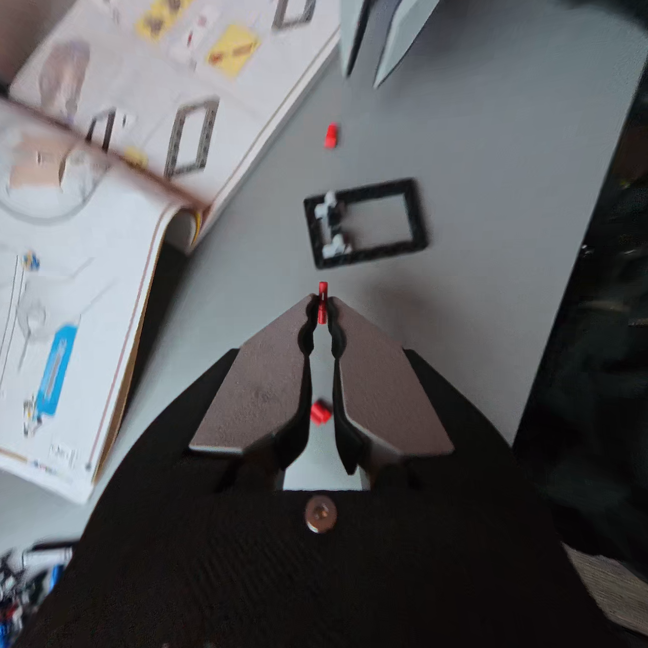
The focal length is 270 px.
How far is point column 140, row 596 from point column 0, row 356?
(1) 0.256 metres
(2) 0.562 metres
(1)
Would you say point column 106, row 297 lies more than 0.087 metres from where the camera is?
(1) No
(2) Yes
(2)
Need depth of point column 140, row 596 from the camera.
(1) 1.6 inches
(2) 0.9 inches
(1)
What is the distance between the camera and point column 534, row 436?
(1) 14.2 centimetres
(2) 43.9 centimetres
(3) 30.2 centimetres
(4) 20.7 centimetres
(4)
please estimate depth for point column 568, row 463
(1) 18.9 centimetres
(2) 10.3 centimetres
(1)
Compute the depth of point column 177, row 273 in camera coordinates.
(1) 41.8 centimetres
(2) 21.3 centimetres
(2)
